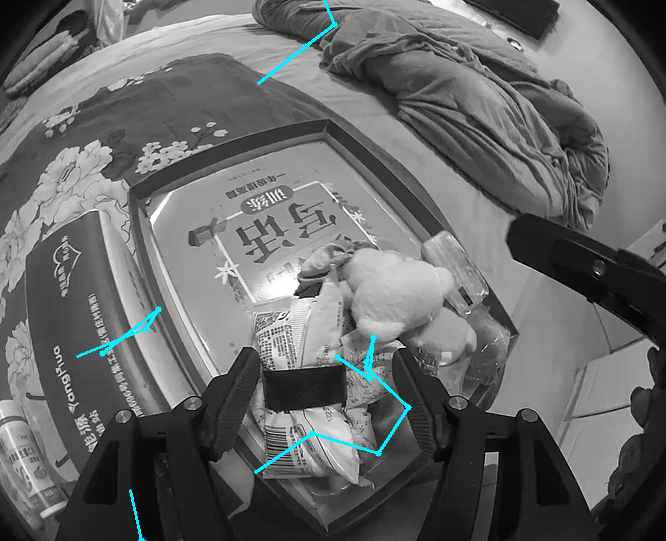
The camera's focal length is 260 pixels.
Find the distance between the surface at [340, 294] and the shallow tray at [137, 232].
~16.1 centimetres

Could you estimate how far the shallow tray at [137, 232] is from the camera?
~15.6 centimetres

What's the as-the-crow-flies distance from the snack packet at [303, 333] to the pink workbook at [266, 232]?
~11.2 centimetres

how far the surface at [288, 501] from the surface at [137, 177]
~32.2 centimetres

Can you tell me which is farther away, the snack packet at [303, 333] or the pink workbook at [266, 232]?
the pink workbook

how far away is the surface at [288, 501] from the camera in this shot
~10.7 centimetres

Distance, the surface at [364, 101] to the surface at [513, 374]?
~102.3 centimetres

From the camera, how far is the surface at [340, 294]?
~13.3 centimetres

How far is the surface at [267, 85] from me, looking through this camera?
~31.5 centimetres

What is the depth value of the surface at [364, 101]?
~36.6 centimetres

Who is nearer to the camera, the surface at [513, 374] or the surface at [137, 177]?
the surface at [137, 177]

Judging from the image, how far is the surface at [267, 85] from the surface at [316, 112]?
~12.3 centimetres

